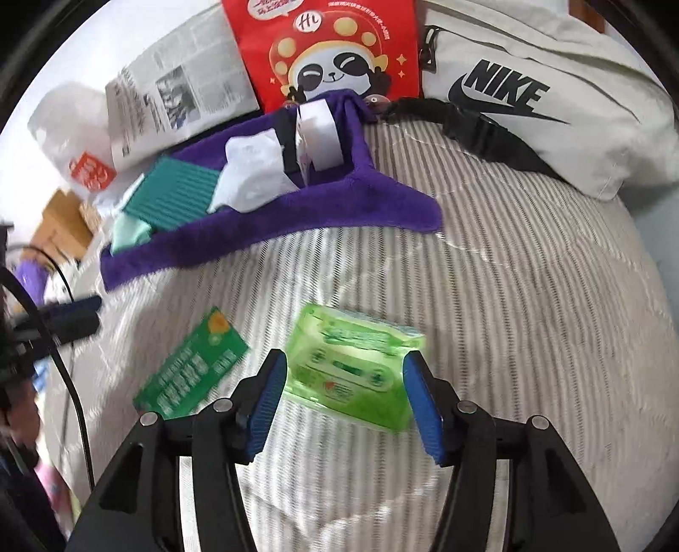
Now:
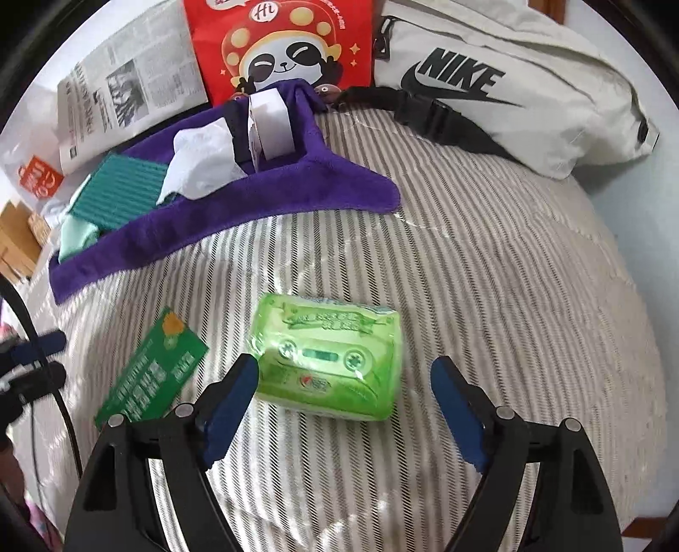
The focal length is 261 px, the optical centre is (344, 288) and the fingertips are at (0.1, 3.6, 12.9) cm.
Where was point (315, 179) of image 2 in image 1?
[359, 197]
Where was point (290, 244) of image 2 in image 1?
[334, 257]
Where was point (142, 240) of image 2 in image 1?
[193, 242]
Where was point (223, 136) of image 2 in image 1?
[272, 149]
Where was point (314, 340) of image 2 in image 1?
[344, 356]
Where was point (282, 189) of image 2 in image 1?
[327, 205]
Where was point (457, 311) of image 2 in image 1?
[486, 336]
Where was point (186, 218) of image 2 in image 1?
[236, 225]
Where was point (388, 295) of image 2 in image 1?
[421, 315]
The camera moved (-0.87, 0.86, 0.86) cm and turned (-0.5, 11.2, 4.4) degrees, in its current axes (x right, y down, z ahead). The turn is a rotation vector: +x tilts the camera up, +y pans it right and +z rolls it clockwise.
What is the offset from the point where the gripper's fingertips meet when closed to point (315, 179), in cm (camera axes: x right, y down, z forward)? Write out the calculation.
In image 1: (359, 197)
Lens distortion: too large to triangulate
Estimated depth ~ 16.7 cm
Right of the camera ~ -2.0 cm
Down from the camera ~ -7.4 cm
Offset = (right, down, depth) - fingertips = (-2.0, -7.4, 16.7) - (0.1, 3.6, 12.9) = (-2.1, -11.0, 3.8) cm
If I closed now, would that point be between the fingertips? no
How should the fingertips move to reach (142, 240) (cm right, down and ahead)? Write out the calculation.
In image 1: (193, 242)
Lens distortion: too large to triangulate
Estimated depth ~ 16.1 cm
Right of the camera ~ -16.3 cm
Down from the camera ~ -3.9 cm
Offset = (right, down, depth) - fingertips = (-16.3, -3.9, 16.1) - (0.1, 3.6, 12.9) = (-16.4, -7.5, 3.2) cm
If I closed now, would that point be between the fingertips? no
